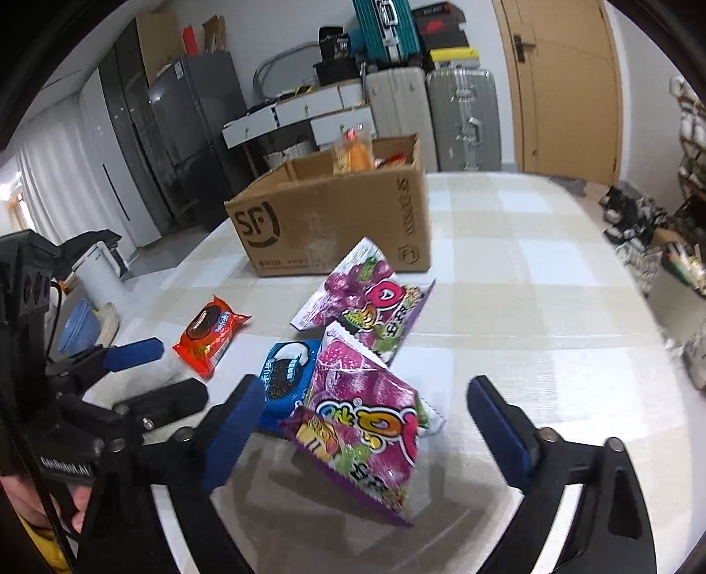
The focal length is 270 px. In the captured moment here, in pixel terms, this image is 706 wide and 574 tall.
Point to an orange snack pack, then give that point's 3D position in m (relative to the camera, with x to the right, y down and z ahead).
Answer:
[353, 155], at (-0.013, -0.168, 0.267)

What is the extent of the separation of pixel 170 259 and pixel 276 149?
57.30 inches

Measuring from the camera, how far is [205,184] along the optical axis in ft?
6.38

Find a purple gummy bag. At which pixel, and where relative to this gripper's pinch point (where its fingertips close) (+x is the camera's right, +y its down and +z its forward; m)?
(366, 437), offset (-0.001, 0.025, -0.012)

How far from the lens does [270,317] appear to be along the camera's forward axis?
281 millimetres

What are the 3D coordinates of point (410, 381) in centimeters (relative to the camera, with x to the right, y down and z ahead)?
(3.2, 5.4, 19.2)

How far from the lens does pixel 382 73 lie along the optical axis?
1212mm

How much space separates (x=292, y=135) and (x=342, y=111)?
18.61 inches

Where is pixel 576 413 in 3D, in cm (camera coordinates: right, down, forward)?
(14.8, 7.4, 13.6)

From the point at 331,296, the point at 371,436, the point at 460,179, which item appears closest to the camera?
the point at 371,436

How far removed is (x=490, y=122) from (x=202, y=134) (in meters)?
2.16

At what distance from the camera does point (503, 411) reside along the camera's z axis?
0.266ft

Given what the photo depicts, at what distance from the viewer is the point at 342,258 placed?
28.6 cm

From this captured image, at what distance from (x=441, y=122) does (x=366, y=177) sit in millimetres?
1672

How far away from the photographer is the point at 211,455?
2.50 inches

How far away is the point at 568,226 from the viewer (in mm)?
290

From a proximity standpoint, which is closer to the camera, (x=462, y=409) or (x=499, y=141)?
(x=462, y=409)

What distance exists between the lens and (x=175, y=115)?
144.9cm

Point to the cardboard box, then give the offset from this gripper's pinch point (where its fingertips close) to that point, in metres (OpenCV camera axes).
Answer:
[336,221], offset (-0.030, -0.120, 0.125)

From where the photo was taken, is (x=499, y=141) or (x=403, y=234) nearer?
(x=403, y=234)
